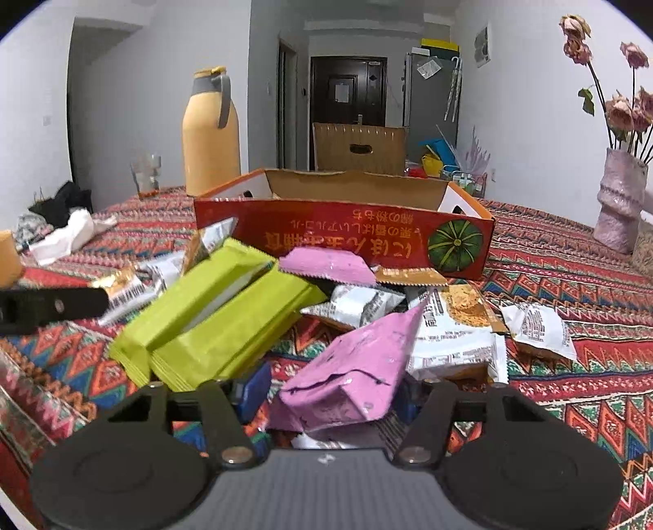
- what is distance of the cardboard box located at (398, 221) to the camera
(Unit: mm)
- 283 millimetres
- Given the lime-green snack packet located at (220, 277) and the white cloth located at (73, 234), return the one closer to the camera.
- The lime-green snack packet
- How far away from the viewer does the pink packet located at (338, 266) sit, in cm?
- 24.2 centimetres
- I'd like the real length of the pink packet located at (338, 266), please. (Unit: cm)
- 7.2 centimetres
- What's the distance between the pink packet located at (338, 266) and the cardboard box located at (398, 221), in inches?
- 3.4 inches
